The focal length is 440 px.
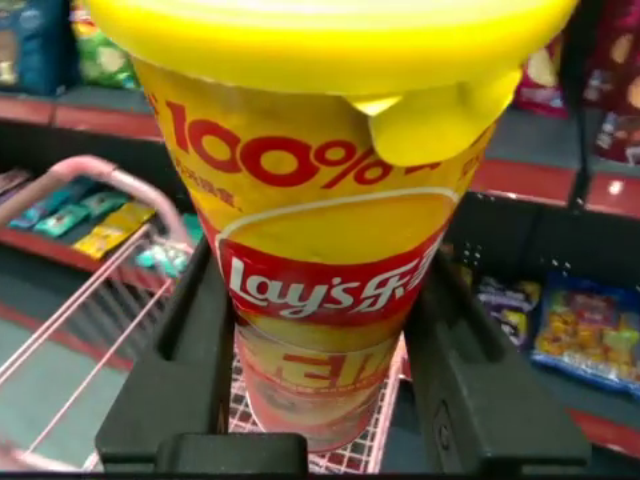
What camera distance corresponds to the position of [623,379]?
73.4 cm

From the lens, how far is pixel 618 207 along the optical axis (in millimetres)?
502

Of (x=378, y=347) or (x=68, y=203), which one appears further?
(x=68, y=203)

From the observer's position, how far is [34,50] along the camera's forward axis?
83.3 centimetres

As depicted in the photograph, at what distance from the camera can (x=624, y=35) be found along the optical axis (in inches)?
20.39

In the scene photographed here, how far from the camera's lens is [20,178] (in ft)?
4.502

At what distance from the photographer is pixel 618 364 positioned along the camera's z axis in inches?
29.68

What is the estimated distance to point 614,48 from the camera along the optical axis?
540 millimetres

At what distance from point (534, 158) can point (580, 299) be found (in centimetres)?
46.0

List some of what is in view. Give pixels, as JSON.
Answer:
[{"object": "red crisp can", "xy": [315, 200]}]

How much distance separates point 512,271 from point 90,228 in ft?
3.485

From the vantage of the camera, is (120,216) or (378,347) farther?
(120,216)

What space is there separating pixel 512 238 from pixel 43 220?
1.213 meters

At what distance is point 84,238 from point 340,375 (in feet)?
3.920

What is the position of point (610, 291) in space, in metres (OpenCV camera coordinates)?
(0.554, 0.099, 0.877)

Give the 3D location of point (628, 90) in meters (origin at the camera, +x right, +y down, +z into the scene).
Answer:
(0.330, -0.161, 0.496)

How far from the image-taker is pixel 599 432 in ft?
2.355

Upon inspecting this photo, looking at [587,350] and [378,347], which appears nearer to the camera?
[378,347]
